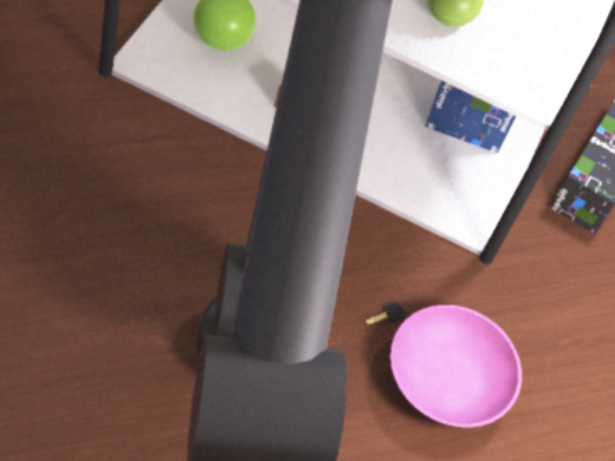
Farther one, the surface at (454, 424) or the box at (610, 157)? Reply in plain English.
Between the surface at (454, 424) and the box at (610, 157), the object deeper in the scene is the box at (610, 157).
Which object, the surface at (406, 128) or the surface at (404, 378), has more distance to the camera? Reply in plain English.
Between the surface at (404, 378) and the surface at (406, 128), the one that lies farther from the camera is the surface at (406, 128).
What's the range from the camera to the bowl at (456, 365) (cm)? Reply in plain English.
The camera sees the bowl at (456, 365) at a depth of 136 centimetres.
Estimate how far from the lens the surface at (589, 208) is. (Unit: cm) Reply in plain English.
Looking through the camera, the surface at (589, 208) is about 148 centimetres away.
